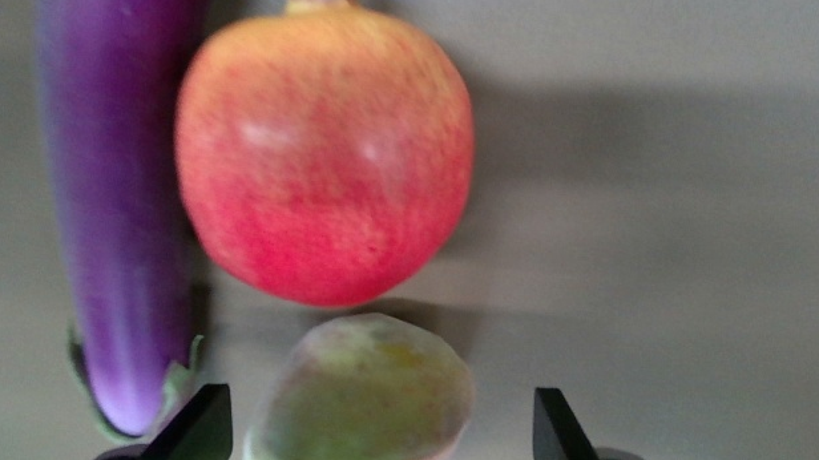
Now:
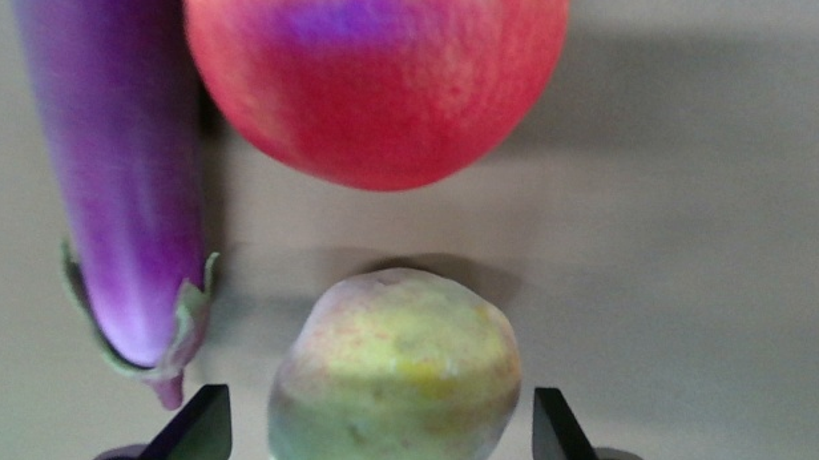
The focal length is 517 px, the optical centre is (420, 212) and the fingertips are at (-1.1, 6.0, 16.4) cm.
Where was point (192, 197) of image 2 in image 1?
[180, 291]
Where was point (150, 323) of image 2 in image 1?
[141, 398]
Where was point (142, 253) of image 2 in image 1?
[137, 340]
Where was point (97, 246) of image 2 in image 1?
[98, 334]
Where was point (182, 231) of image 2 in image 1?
[172, 320]
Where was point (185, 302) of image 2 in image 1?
[172, 379]
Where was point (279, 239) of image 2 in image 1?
[257, 321]
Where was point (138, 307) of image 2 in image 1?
[131, 385]
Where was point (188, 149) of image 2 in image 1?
[178, 253]
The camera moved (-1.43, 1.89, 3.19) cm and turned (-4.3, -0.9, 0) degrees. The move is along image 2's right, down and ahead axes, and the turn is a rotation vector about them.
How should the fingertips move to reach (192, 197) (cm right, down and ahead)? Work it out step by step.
Match in image 1: (180, 291)
Lens distortion: small
With the camera's turn undone = (180, 291) rotated by (4.3, 0.9, 0) degrees = (192, 251)
Disparity in y = 251 − 197 = 54 px
Pixels from centre = 251 − 212 = 39 px
Depth = (focal length × move down − pixels from centre × move ahead) / disparity = (517 × 1.89 − 39 × 3.19) / 54 = (977.13 − 124.41) / 54 = 852.72 / 54 = 15.8 cm
Right of the camera = (x − centre x) × depth / focal length = (192 − 420) × 15.8 / 517 = -7.0 cm
Down from the camera = (y − centre y) × depth / focal length = (197 − 212) × 15.8 / 517 = -0.5 cm
Offset = (right, down, depth) − fingertips = (-7.0, -0.5, 15.8) − (-1.1, 6.0, 16.4) = (-5.9, -6.5, -0.6) cm
Is that point where the fingertips would close? no
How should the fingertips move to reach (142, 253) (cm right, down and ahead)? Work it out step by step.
Match in image 1: (137, 340)
Lens distortion: small
With the camera's turn undone = (137, 340) rotated by (4.3, 0.9, 0) degrees = (152, 299)
Disparity in y = 299 − 253 = 46 px
Pixels from centre = 299 − 212 = 87 px
Depth = (focal length × move down − pixels from centre × move ahead) / disparity = (517 × 1.89 − 87 × 3.19) / 46 = (977.13 − 277.53) / 46 = 699.6 / 46 = 15.2 cm
Right of the camera = (x − centre x) × depth / focal length = (142 − 420) × 15.2 / 517 = -8.2 cm
Down from the camera = (y − centre y) × depth / focal length = (253 − 212) × 15.2 / 517 = 1.2 cm
Offset = (right, down, depth) − fingertips = (-8.2, 1.2, 15.2) − (-1.1, 6.0, 16.4) = (-7.1, -4.8, -1.2) cm
Is that point where the fingertips would close? no
